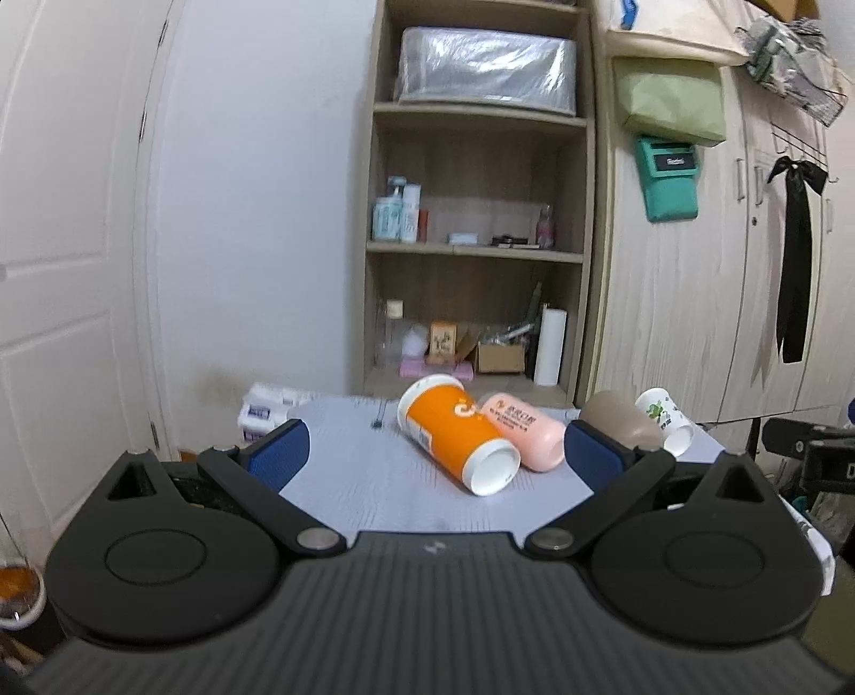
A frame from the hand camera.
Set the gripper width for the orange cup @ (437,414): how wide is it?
Just about 6.6 cm.
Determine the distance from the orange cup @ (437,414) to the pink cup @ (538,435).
They're about 11.0 cm apart.
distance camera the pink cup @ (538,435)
The depth is 40.2 cm.
